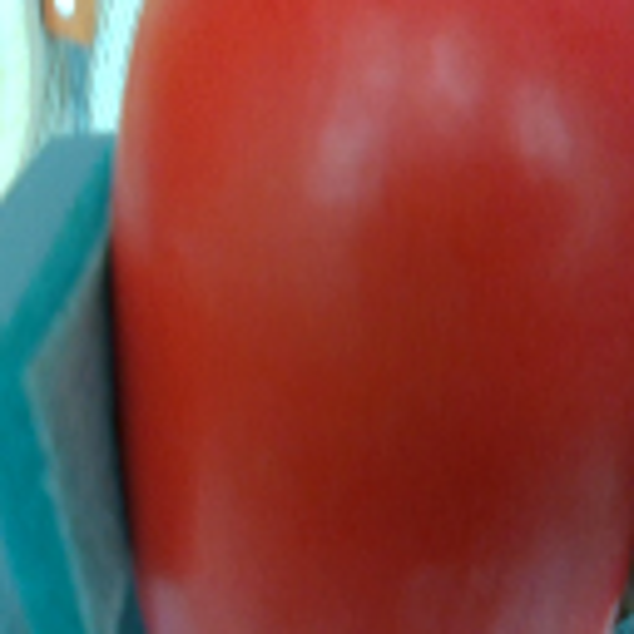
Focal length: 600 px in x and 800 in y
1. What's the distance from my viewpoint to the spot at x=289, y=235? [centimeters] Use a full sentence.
Relative to the camera, the spot at x=289, y=235 sits at a depth of 4.5cm.
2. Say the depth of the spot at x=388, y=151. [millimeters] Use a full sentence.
The distance from the camera to the spot at x=388, y=151 is 43mm.
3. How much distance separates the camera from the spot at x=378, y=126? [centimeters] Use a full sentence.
The spot at x=378, y=126 sits 4.3cm from the camera.
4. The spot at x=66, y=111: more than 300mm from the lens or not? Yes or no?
No.
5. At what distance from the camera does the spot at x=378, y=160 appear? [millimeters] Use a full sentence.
From the lens, the spot at x=378, y=160 is about 43mm away.
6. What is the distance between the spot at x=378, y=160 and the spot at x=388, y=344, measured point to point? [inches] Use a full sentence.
Going straight from the spot at x=378, y=160 to the spot at x=388, y=344 covers 0.4in.
